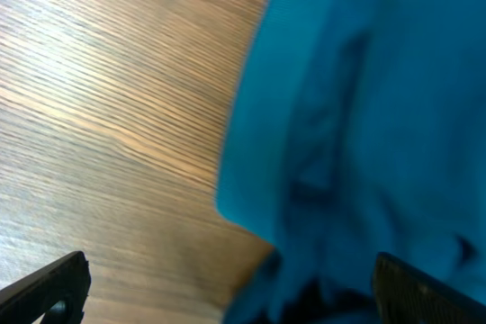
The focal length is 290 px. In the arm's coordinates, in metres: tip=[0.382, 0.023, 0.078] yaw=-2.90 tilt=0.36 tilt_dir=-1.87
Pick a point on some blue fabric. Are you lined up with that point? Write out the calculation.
Blue fabric: at (371, 162)
Spot straight below the gripper: (203, 195)
Error right in the picture ≈ 0.084 m
Error up in the picture ≈ 0.026 m
Picture right, in the arm's axes = (cos(yaw), sin(yaw)) = (cos(-2.90), sin(-2.90)) = (-0.971, -0.239)
Picture up, in the arm's axes = (-sin(yaw), cos(yaw)) = (0.239, -0.971)
Move = error right × picture right + error up × picture up = 0.084 × (-0.971, -0.239) + 0.026 × (0.239, -0.971) = (-0.075, -0.045) m
Goal = tip + move = (0.382, 0.023) + (-0.075, -0.045) = (0.307, -0.022) m
Length of the move = √((-0.075)² + (-0.045)²) = 0.087 m
Lined up (within 0.02 m)? 0.087 ≥ 0.02, so no
